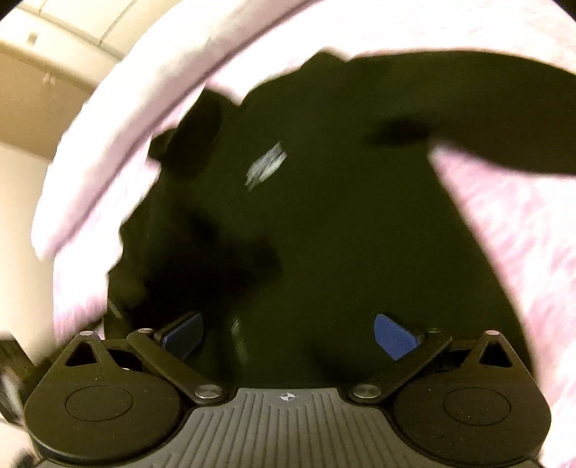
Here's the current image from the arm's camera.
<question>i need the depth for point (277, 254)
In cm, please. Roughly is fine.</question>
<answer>~27 cm</answer>
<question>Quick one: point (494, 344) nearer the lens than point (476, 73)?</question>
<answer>yes</answer>
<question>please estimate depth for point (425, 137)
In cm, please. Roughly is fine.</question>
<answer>~22 cm</answer>
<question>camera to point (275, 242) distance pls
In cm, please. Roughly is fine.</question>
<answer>~28 cm</answer>
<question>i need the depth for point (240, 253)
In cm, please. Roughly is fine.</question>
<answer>~30 cm</answer>
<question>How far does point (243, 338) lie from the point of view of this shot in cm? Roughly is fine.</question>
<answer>~27 cm</answer>
